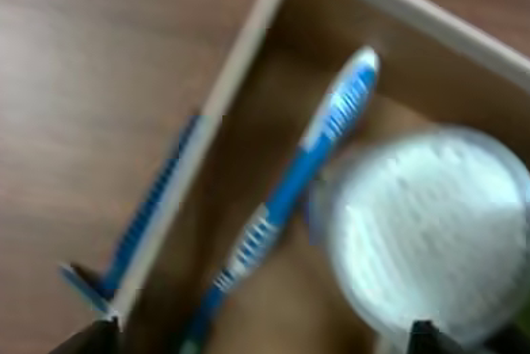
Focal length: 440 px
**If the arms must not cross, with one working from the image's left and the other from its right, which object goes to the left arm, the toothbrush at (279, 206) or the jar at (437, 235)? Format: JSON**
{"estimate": "the toothbrush"}

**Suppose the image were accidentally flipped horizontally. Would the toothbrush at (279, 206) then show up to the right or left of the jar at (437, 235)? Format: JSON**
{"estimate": "right"}

